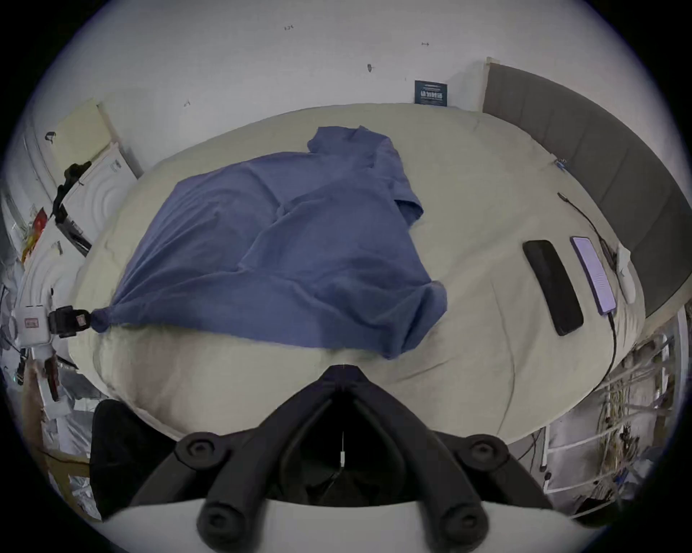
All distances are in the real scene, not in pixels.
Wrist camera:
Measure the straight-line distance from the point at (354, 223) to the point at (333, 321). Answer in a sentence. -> Measured in 3D, the distance from the point at (354, 223) to the point at (333, 321) is 12.8 centimetres.
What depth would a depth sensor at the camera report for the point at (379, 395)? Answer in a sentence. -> From the viewpoint of this photo, the point at (379, 395) is 7.4 centimetres away.
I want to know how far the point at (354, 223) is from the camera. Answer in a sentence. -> The distance from the camera to the point at (354, 223) comes out to 25.7 centimetres.
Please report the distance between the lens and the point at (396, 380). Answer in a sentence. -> Looking through the camera, the point at (396, 380) is about 17.6 centimetres away.
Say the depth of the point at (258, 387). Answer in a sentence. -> The point at (258, 387) has a depth from the camera of 18.1 centimetres.
